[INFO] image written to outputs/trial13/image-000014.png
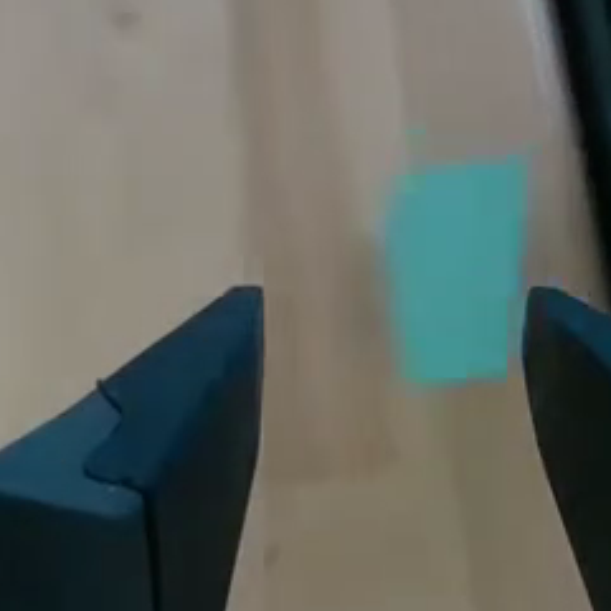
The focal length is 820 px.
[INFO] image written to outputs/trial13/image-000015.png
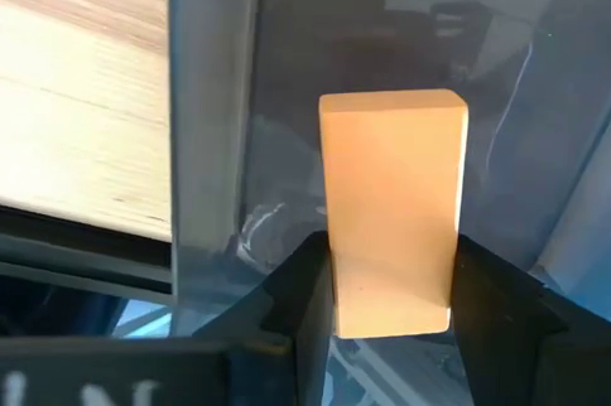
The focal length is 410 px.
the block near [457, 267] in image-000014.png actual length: 3 inches
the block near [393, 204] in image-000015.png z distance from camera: 4 inches
